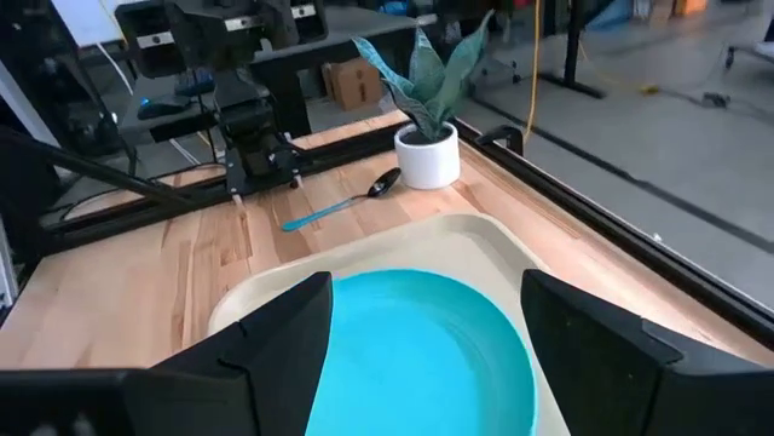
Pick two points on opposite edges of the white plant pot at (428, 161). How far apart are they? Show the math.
Real span ≈ 9.2 cm
Edges: (398, 158), (458, 153)
Span in the image = √((458 − 398)² + (158 − 153)²) = 60 px
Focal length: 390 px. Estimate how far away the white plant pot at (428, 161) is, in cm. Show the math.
Depth = focal length × real span / span in the image = 390 × 9.2 / 60 = 59.8 cm
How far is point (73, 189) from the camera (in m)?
2.694
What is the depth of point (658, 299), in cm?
37.9
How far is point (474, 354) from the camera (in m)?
0.355
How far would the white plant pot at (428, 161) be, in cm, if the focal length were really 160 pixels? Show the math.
Depth = focal length × real span / span in the image = 160 × 9.2 / 60 = 24.5 cm
